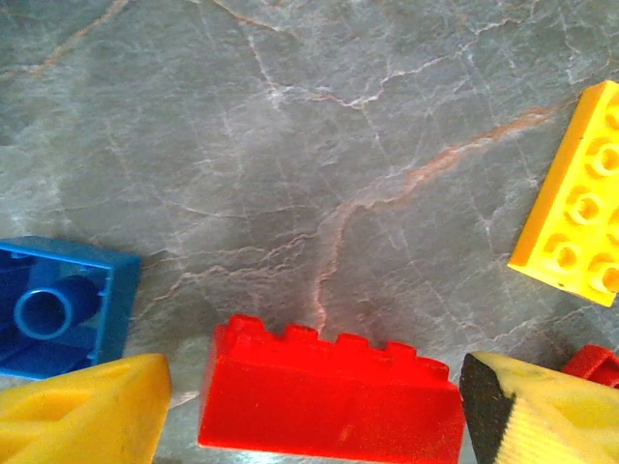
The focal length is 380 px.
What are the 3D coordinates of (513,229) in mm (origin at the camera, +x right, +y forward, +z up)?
(69, 125, 1)

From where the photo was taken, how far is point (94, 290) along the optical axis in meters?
0.107

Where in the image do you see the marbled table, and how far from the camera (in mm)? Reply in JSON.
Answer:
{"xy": [289, 145], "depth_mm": 118}

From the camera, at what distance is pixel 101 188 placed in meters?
0.114

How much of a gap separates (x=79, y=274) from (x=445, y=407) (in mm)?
106

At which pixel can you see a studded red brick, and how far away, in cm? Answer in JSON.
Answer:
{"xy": [329, 400], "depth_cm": 8.6}

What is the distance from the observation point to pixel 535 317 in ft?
0.416

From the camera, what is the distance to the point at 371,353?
103 mm

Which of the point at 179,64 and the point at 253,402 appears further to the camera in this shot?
the point at 179,64

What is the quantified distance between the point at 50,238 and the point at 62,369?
41mm

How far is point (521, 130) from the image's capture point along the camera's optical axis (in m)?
0.123

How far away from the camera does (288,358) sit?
0.091 m

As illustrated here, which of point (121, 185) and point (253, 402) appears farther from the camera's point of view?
point (121, 185)

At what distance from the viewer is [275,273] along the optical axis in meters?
0.119

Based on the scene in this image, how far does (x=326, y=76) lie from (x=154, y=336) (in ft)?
0.317

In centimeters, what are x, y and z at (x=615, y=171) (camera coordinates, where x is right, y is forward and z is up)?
(9.3, 11.2, 1.8)

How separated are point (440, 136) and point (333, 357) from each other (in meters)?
0.076

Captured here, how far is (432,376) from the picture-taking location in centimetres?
9.5
